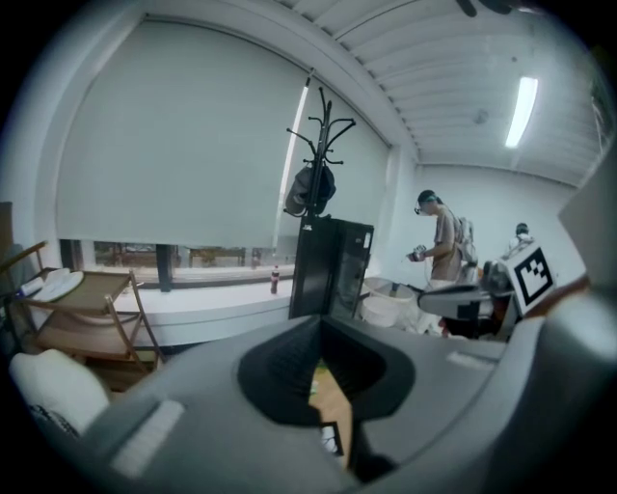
Is point (235,124) farther from the camera than point (436,190), or is it the other way around?
Point (436,190).

I need to know if point (377,290) is closer than 3 m to the camera. Write 1 for yes and 0 for no.
1

Point (377,290) to point (239,260), how far?
1.33 m.

Check whether the distance from the camera to point (391,176) exceeds 1 m. Write 1 for yes and 0 for no.
1

What is the distance between the camera and point (239,260)?
1.10 m.

Estimate the distance that separates point (391,176) and point (436,190).
1.14 m.

